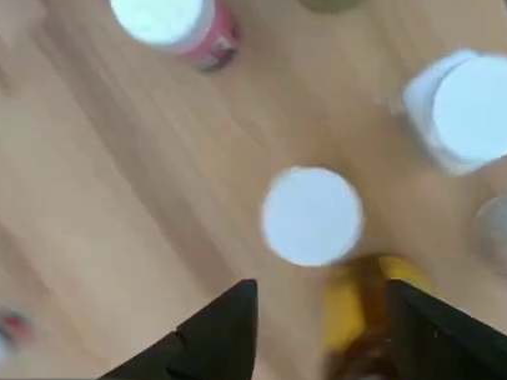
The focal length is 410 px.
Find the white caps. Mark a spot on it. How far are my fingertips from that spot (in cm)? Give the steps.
Where the fingertips would meet: pixel (328, 294), depth ≈ 10.9 cm
White caps: pixel (311, 216), depth ≈ 18.1 cm
Ahead = object depth − fingertip depth = 18.1 − 10.9 = 7.2 cm
Right of the fingertips ≈ -0.1 cm
Down from the fingertips ≈ -2.2 cm
Total distance = √(ahead² + right² + down²) = √(7.2² + (-0.1)² + (-2.2)²) = 7.5 cm
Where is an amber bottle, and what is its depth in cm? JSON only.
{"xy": [366, 354], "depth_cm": 15.3}
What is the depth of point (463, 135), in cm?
15.5
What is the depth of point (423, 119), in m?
0.17
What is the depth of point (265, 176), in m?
0.25
